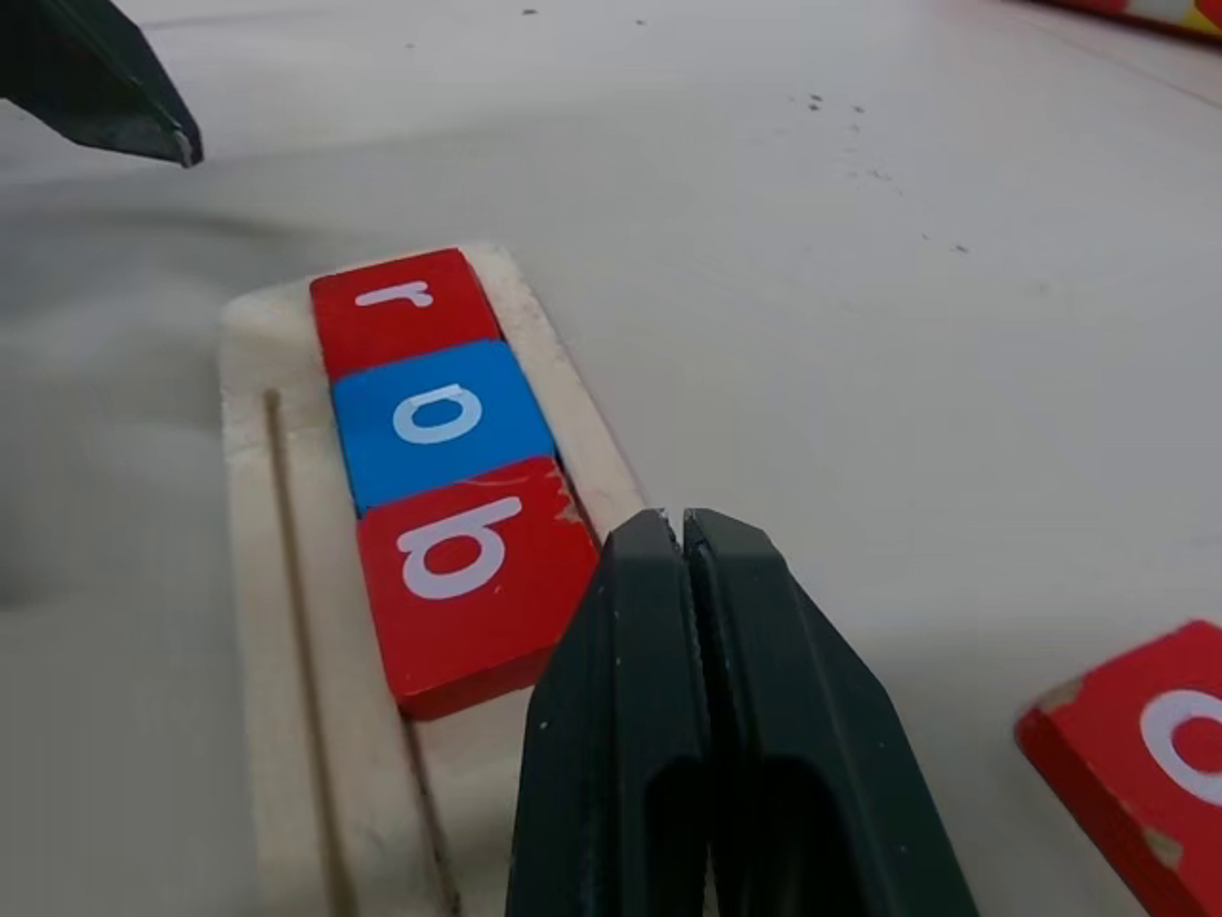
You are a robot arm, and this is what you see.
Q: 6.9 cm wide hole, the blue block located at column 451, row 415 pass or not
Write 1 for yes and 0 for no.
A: 1
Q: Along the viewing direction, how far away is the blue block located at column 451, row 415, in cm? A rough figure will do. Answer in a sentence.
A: The z-distance from the camera to the blue block located at column 451, row 415 is 12 cm.
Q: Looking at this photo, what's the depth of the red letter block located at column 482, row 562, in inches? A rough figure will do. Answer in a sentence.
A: The depth of the red letter block located at column 482, row 562 is 4 in.
